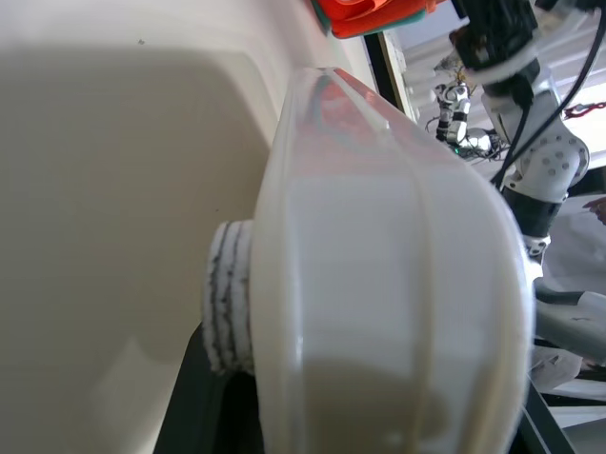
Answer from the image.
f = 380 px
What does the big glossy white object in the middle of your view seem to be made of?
It seems to be made of smooth, shiny plastic.
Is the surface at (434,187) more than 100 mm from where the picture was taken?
No.
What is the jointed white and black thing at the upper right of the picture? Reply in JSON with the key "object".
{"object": "robot arm"}
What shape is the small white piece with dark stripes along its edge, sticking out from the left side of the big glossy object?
It looks like a round, flat disc seen from the side.
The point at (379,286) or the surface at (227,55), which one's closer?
The point at (379,286).
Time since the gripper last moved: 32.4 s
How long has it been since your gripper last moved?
It has been 32.4 s since my gripper last moved.
